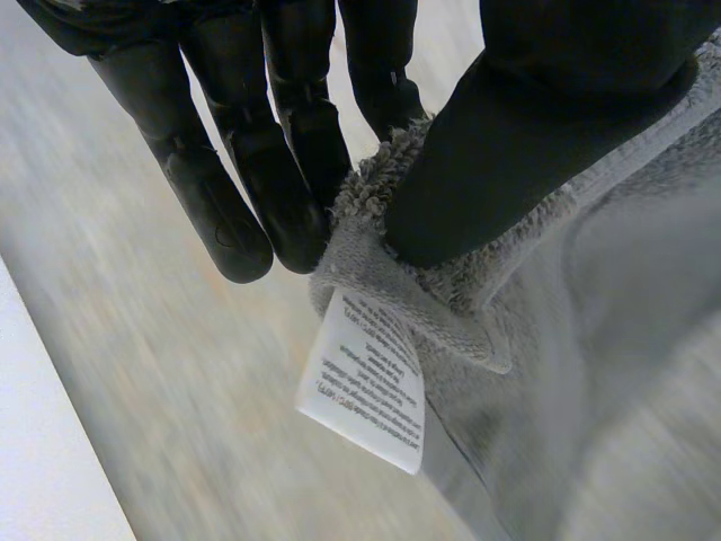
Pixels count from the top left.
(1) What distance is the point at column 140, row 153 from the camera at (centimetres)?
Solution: Roughly 62.2 centimetres.
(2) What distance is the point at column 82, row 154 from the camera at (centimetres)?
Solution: Roughly 62.2 centimetres.
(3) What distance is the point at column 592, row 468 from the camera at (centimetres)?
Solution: Roughly 51.4 centimetres.
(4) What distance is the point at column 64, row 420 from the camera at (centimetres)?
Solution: Roughly 54.0 centimetres.
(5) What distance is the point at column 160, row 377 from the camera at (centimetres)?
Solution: Roughly 55.0 centimetres.
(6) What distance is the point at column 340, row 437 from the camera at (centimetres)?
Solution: Roughly 52.8 centimetres.
